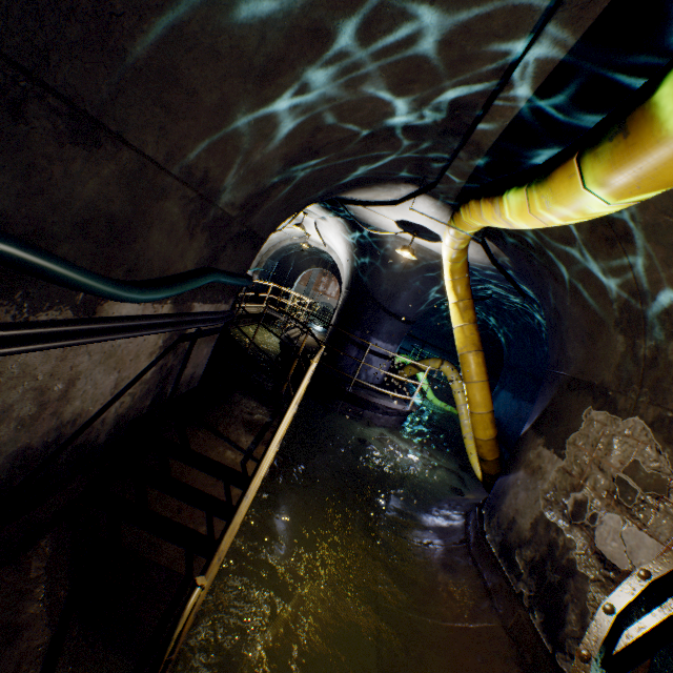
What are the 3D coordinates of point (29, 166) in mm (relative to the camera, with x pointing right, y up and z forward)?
(-1297, 719, 1424)

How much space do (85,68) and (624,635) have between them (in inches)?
160

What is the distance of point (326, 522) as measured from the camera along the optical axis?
473cm

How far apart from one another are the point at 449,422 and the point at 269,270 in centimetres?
1182

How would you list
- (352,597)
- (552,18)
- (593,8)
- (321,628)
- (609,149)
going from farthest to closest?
(352,597) > (321,628) > (552,18) > (593,8) > (609,149)

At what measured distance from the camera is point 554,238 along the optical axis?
13.0ft

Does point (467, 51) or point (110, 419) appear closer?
point (467, 51)

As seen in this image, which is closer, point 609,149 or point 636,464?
point 609,149

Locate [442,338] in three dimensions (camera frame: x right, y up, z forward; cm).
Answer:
(561, -8, 1786)

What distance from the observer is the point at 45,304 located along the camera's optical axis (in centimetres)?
184

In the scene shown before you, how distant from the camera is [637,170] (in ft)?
4.57

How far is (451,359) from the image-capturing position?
59.1ft

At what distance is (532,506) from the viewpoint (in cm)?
415

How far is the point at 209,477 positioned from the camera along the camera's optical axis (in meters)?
3.30

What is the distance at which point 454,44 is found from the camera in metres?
2.18

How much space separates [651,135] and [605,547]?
3501mm

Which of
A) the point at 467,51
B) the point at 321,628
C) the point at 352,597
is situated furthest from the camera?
the point at 352,597

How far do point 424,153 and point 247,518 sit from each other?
4664 mm

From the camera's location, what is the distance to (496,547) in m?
4.45

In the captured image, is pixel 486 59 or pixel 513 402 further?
pixel 513 402

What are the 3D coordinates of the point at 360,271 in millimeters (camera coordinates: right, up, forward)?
(672, 1838, 9562)

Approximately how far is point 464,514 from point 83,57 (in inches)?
266

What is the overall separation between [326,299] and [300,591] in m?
35.1
